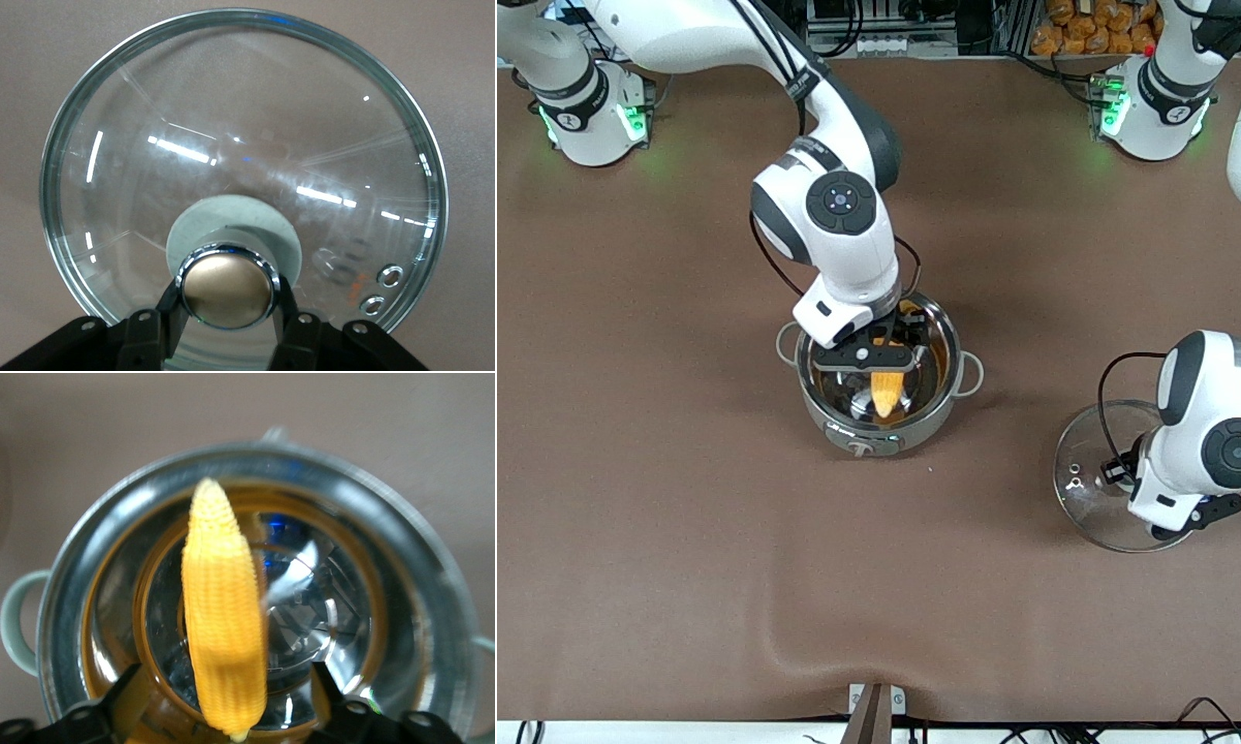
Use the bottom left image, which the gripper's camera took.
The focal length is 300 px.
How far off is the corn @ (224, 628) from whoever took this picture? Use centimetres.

16.7 centimetres.

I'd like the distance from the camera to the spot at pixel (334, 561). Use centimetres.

20.8 centimetres.

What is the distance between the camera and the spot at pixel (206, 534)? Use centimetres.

15.9 centimetres.

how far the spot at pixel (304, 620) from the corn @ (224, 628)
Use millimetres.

79 millimetres.

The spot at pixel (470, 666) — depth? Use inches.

6.4 inches.

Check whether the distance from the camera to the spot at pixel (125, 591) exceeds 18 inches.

No.

